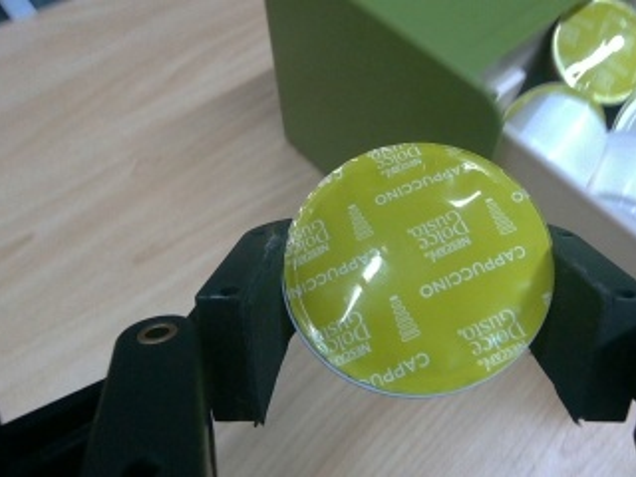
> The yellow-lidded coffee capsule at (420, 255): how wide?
~4.9 cm
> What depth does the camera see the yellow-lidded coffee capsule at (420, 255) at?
~7.6 cm
